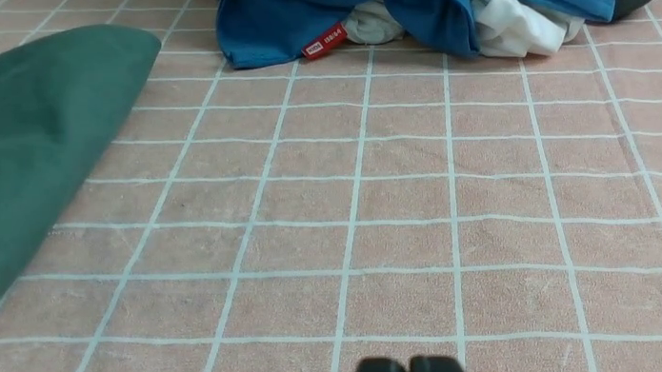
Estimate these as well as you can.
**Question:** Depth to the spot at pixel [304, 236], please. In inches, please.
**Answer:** Roughly 16.0 inches

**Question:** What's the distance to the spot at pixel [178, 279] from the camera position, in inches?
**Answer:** Roughly 15.1 inches

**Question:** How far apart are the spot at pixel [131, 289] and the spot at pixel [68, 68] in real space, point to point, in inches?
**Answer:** Roughly 6.1 inches

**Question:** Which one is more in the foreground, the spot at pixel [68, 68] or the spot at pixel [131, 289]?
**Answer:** The spot at pixel [131, 289]

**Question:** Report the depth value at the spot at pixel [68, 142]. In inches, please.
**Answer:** Roughly 17.0 inches

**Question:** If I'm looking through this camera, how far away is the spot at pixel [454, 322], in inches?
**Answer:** Roughly 13.9 inches

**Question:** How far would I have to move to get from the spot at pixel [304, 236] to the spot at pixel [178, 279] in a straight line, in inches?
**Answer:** Roughly 2.4 inches

